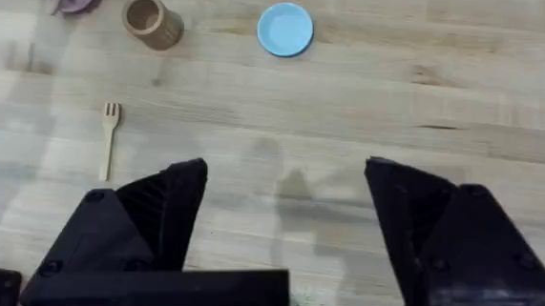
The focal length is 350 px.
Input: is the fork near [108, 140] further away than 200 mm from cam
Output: yes
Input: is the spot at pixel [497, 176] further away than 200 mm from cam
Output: yes
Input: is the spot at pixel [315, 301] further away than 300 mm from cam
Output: yes
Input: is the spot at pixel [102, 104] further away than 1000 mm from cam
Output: no
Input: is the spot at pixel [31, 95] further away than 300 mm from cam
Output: yes
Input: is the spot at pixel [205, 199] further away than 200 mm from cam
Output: yes
